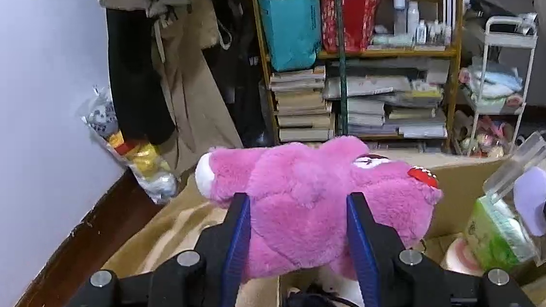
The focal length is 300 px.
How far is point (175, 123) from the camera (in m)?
0.991
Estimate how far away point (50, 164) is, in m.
0.738
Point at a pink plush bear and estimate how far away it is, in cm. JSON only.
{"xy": [296, 185], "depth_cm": 11.2}
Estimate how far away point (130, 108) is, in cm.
84.5
